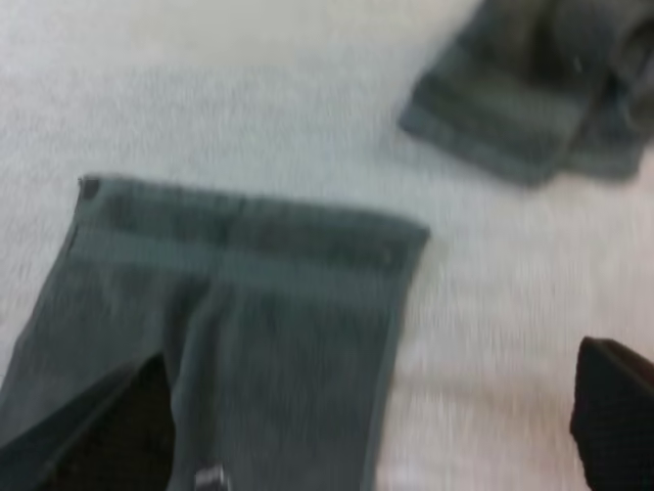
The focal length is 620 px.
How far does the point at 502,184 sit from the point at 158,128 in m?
0.278

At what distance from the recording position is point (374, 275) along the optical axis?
415mm

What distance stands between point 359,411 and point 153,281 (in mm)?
182

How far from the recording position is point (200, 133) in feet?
1.634

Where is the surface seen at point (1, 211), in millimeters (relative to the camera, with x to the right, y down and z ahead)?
(-277, -36, 522)

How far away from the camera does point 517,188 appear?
16.26 inches

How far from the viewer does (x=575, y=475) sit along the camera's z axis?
1.119 feet

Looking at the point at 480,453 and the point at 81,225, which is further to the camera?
the point at 81,225

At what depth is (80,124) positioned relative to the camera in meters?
0.535

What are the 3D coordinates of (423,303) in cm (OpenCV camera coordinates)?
(5.7, 3.1, 40.0)

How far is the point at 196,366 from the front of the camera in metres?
0.423

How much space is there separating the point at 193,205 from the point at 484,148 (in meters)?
0.218

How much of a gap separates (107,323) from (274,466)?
0.545 ft

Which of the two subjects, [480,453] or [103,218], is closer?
[480,453]

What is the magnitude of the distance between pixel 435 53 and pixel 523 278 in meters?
0.188

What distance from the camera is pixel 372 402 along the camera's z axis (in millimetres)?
384

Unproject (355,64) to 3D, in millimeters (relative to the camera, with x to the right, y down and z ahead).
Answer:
(16, -148, 485)

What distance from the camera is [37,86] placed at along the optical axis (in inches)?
22.30

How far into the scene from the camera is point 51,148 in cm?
53.4

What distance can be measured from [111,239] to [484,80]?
11.80 inches
